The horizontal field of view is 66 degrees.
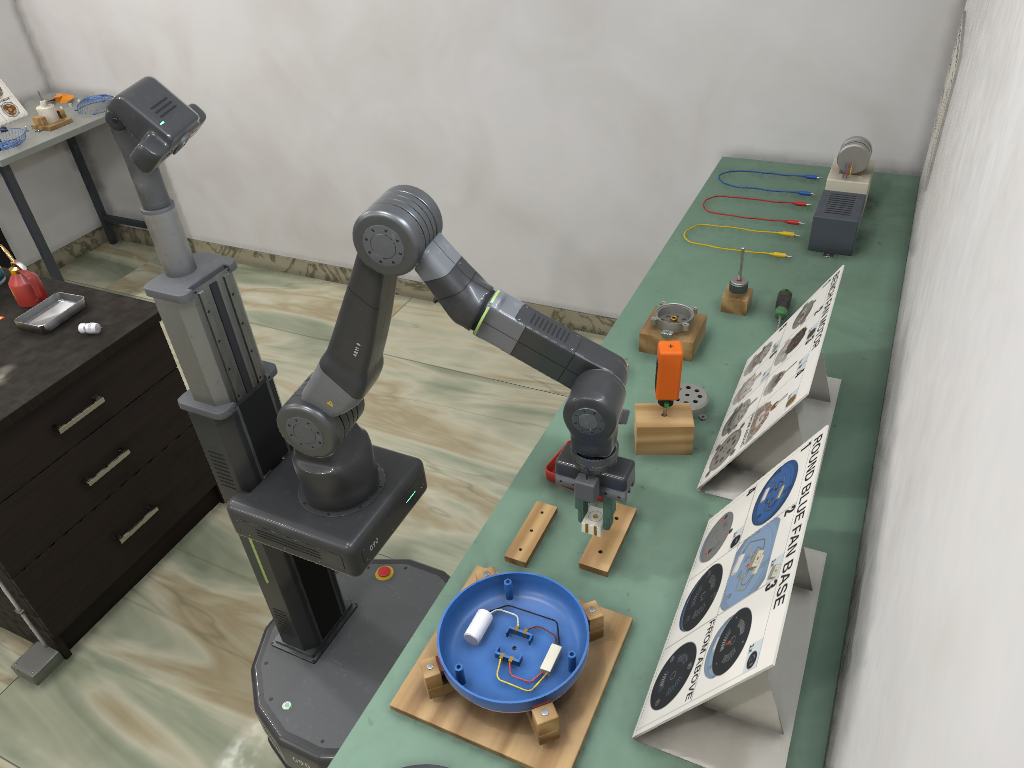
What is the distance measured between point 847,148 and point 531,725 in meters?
1.78

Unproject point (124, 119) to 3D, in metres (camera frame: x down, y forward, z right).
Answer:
(-0.379, 1.125, -0.555)

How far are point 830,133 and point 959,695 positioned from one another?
2.38m

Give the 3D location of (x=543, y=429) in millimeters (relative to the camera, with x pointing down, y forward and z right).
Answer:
(164, 2827, 113)

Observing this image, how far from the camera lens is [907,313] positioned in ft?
4.97

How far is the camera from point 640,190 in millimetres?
2831

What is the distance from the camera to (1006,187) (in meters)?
0.63

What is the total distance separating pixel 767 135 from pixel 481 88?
103.2 cm

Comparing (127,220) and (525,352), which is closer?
(525,352)

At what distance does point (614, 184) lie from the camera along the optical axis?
2.86m

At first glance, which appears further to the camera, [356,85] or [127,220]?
[127,220]

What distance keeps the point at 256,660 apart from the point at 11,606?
2.586 ft

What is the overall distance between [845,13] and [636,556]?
5.896 feet

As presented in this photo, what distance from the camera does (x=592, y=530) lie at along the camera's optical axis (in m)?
1.22

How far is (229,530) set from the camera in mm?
2540

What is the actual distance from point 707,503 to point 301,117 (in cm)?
264.1

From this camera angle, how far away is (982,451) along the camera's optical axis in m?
0.48

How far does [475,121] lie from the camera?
2.96m

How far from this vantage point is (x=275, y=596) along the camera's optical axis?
1738 millimetres

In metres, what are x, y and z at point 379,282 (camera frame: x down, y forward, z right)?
(-0.145, 1.127, -0.190)

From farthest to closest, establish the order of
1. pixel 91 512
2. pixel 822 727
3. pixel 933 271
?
1. pixel 91 512
2. pixel 933 271
3. pixel 822 727

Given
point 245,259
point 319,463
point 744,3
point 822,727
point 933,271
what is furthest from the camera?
point 245,259

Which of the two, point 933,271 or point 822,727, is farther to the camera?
point 933,271
